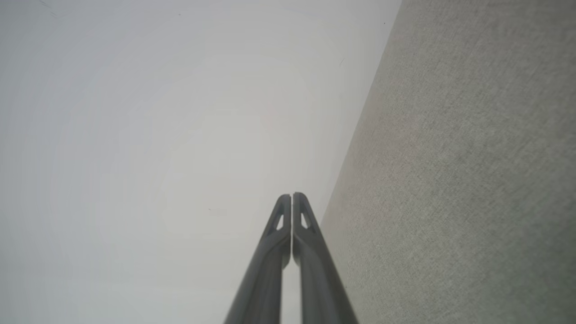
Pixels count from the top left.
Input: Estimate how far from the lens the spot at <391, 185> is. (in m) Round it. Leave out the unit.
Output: 0.24
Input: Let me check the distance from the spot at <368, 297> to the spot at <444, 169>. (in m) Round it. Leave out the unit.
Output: 0.18
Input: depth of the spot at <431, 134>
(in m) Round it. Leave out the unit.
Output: 0.19
